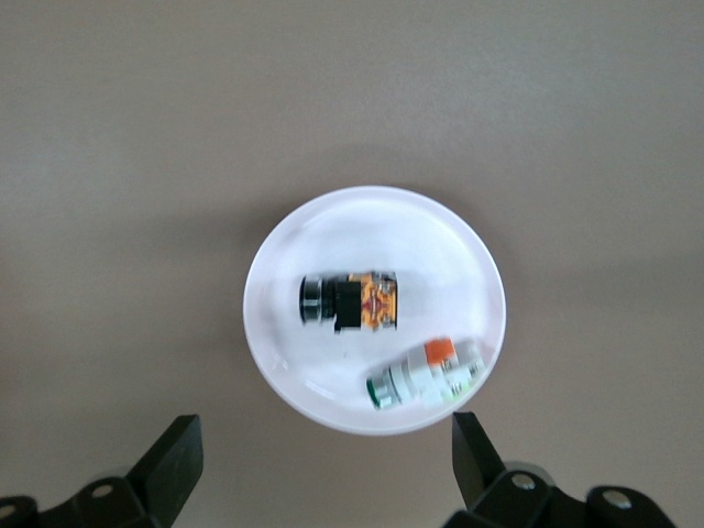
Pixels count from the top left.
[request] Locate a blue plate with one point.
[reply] not in this picture
